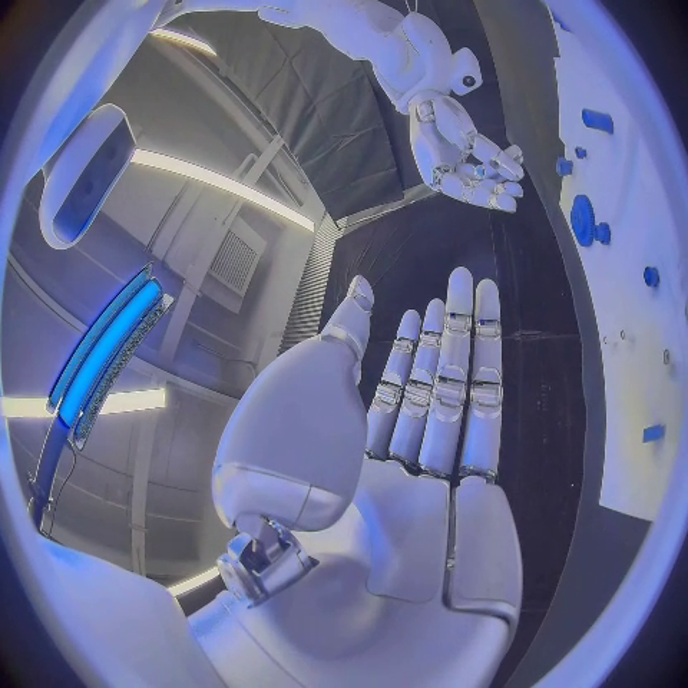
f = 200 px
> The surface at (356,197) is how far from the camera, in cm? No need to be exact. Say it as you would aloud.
One hundred sixteen centimetres
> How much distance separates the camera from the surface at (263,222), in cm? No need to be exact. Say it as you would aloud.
One hundred ninety-three centimetres
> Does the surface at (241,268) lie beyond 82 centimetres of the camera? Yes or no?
Yes
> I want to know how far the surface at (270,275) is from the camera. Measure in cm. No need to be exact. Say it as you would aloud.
One hundred ninety-eight centimetres
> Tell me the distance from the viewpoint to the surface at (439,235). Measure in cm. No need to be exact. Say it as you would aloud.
Eighty-six centimetres
